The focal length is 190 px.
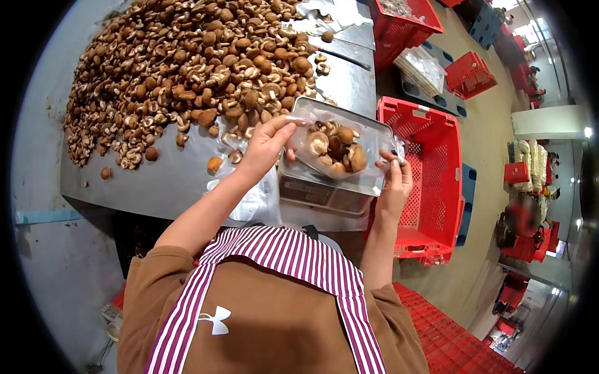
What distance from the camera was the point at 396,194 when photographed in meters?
0.333

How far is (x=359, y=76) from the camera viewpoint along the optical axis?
2.179 ft

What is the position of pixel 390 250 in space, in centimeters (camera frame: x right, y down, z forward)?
(18.6, 13.8, 36.7)

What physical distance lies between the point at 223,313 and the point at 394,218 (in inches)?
13.25

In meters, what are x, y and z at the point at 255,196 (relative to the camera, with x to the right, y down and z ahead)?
(-0.159, 0.033, 0.614)

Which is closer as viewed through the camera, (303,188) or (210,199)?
(210,199)

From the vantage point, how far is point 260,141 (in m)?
0.293

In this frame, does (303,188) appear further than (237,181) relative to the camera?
Yes

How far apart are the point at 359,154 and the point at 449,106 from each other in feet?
6.769

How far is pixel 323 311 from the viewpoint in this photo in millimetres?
205

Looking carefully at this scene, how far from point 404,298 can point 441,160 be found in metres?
1.285

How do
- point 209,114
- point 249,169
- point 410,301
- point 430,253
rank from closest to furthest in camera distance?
point 249,169 → point 209,114 → point 430,253 → point 410,301

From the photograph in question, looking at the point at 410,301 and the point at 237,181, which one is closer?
the point at 237,181

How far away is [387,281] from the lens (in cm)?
36.7

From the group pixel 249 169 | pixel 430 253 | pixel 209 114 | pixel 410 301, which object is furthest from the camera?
pixel 410 301

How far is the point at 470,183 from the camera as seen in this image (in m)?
1.749

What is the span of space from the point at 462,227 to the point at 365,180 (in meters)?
2.409

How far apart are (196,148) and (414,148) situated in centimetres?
107.5

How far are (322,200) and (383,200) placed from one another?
0.276m

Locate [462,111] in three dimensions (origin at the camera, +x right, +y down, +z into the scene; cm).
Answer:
(207.1, -98.0, 170.2)

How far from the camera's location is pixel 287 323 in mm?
179

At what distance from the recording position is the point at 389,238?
14.23 inches

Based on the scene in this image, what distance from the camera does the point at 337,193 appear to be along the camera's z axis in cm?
60.1
